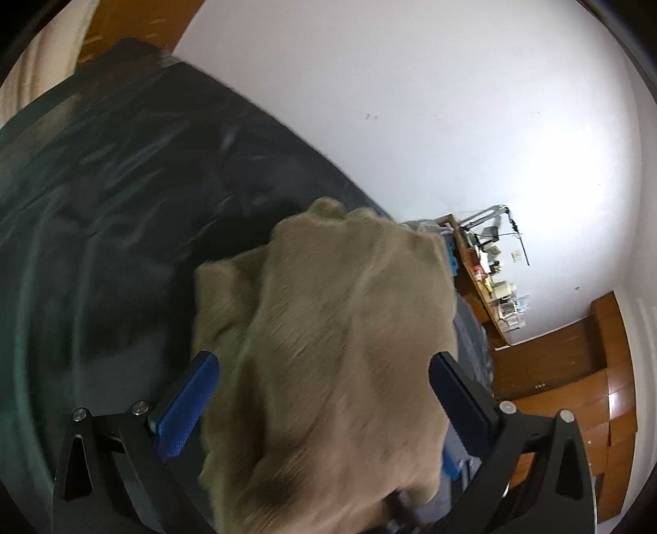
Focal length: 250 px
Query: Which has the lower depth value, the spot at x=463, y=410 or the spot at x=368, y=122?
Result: spot at x=463, y=410
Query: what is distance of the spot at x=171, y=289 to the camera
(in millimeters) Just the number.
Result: 151
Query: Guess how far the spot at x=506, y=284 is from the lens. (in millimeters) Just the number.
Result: 1966
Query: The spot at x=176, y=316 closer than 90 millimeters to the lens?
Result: no
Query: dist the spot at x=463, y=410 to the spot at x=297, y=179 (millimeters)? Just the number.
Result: 283
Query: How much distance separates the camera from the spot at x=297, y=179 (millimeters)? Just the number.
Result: 282
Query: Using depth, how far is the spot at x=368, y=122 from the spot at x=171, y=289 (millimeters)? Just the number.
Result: 1494
